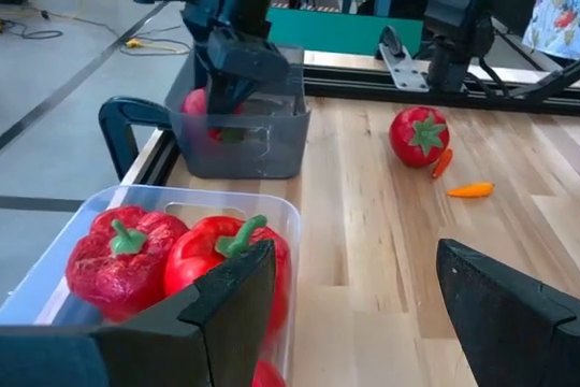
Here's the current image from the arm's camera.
If I drag the red pepper near (x=117, y=259) straight toward the red tomato near (x=418, y=130), which way does it move in the image, right or left?
right
Say the red tomato near (x=418, y=130) is blown leftward. Does it drift toward the middle or the edge of the image?
the middle
If the red pepper near (x=117, y=259) were moved to exactly where the red tomato near (x=418, y=130) is, would it look smaller in the photo?
yes
Does the red pepper near (x=117, y=259) come before or after the image centre in a left-to-right scan?
before
